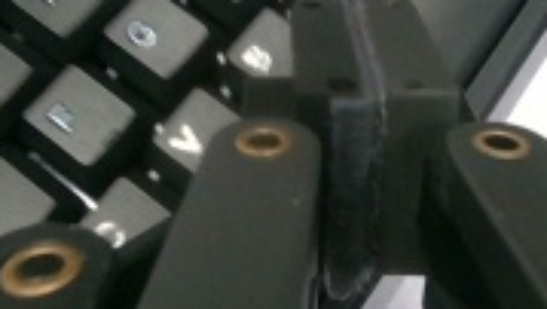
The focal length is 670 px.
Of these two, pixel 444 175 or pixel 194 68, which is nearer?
pixel 444 175

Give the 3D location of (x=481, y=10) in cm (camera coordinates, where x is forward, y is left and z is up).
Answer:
(11.8, -3.8, 2.6)

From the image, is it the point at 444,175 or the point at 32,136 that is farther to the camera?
the point at 32,136

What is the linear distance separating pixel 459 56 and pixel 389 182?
0.132 feet

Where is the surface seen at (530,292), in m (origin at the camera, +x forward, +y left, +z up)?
(0.059, -0.023, -0.012)

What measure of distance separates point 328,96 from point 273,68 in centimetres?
3.0

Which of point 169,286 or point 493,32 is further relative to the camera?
point 493,32

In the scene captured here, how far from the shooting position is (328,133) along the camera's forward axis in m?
0.08

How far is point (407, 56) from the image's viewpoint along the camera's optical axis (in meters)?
0.09

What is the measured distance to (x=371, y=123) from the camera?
82 millimetres

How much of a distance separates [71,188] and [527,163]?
0.07m

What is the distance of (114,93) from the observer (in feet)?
0.37

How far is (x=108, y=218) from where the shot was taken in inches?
4.12

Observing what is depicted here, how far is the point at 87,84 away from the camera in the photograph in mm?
111

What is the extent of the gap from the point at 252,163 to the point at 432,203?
24 millimetres

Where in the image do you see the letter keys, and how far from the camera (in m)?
[114,32], 0.113 m

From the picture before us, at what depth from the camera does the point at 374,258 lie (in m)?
0.09

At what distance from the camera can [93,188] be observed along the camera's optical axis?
4.25 inches
